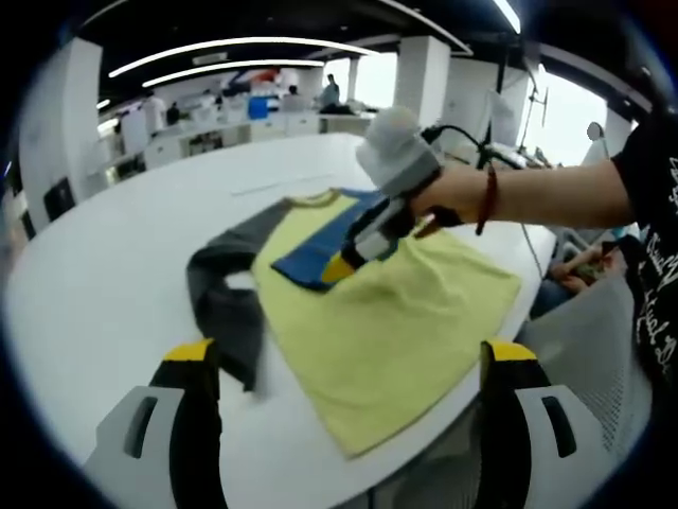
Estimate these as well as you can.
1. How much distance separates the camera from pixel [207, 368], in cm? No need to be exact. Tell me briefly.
Pixel [207, 368] has a depth from the camera of 7 centimeters.
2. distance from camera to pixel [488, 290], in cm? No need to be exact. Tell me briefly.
Pixel [488, 290] has a depth from the camera of 29 centimeters.
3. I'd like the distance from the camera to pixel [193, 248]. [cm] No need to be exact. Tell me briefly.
Measured from the camera, pixel [193, 248] is 31 centimeters away.
